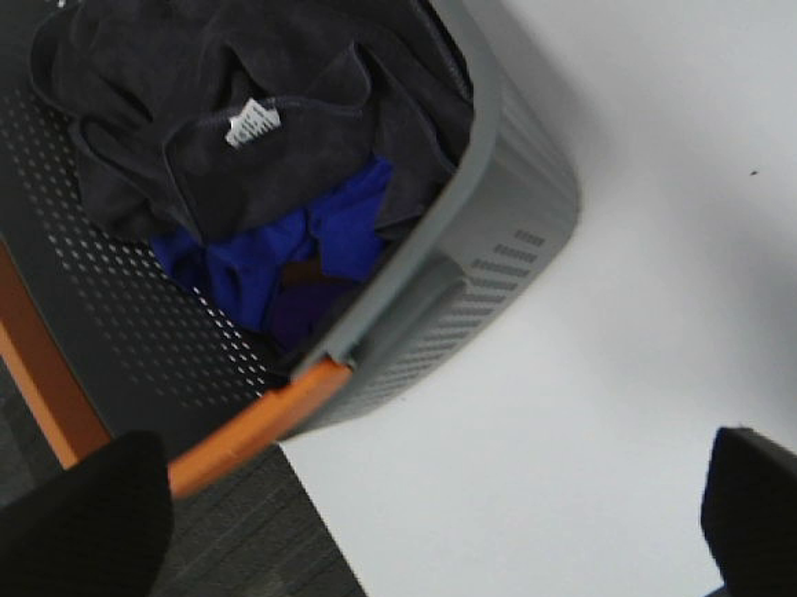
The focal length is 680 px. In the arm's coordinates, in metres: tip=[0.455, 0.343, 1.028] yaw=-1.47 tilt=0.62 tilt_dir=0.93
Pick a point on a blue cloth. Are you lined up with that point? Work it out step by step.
Blue cloth: pixel (289, 253)
Spot straight below the gripper: (669, 380)
Offset right in the image ≈ -0.220 m
Offset up in the image ≈ 0.072 m
Image right, in the arm's axes = (cos(yaw), sin(yaw)) = (cos(-1.47), sin(-1.47)) = (0.101, -0.995)
Image up, in the arm's axes = (-sin(yaw), cos(yaw)) = (0.995, 0.101)
Move = offset right · image right + offset up · image up = -0.220 · (0.101, -0.995) + 0.072 · (0.995, 0.101) = (0.049, 0.226) m
New position = tip + move = (0.455, 0.343) + (0.049, 0.226) = (0.504, 0.569) m
Length of the move = √(0.049² + 0.226²) = 0.231 m
Lined up (within 0.02 m)? 0.231 ≥ 0.02, so no
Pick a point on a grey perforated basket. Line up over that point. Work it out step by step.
Grey perforated basket: pixel (482, 234)
Spot straight below the gripper: (669, 380)
Offset right in the image ≈ -0.056 m
Offset up in the image ≈ 0.067 m
Image right, in the arm's axes = (cos(yaw), sin(yaw)) = (cos(-1.47), sin(-1.47)) = (0.101, -0.995)
Image up, in the arm's axes = (-sin(yaw), cos(yaw)) = (0.995, 0.101)
Move = offset right · image right + offset up · image up = -0.056 · (0.101, -0.995) + 0.067 · (0.995, 0.101) = (0.061, 0.062) m
New position = tip + move = (0.455, 0.343) + (0.061, 0.062) = (0.516, 0.405) m
Length of the move = √(0.061² + 0.062²) = 0.087 m
Lined up before moving (within 0.02 m)? 0.087 ≥ 0.02, so no
